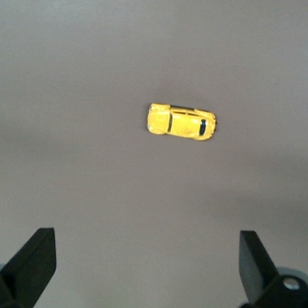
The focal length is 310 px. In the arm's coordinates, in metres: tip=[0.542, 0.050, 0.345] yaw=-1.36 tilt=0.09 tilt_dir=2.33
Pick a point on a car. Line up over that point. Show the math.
Car: pixel (181, 121)
Spot straight below the gripper: (176, 129)
Gap right in the picture: about 0.008 m
Gap up in the picture: about 0.010 m
Picture right, in the arm's axes = (cos(yaw), sin(yaw)) = (cos(-1.36), sin(-1.36)) = (0.209, -0.978)
Picture up, in the arm's axes = (-sin(yaw), cos(yaw)) = (0.978, 0.209)
Move = gap right * picture right + gap up * picture up = 0.008 * (0.209, -0.978) + 0.010 * (0.978, 0.209) = (0.011, -0.006) m
New position = tip + move = (0.542, 0.050) + (0.011, -0.006) = (0.553, 0.044) m
Length of the move = sqrt(0.011^2 + (-0.006)^2) = 0.013 m
Lined up before moving (within 0.02 m)? 0.013 < 0.02, so yes
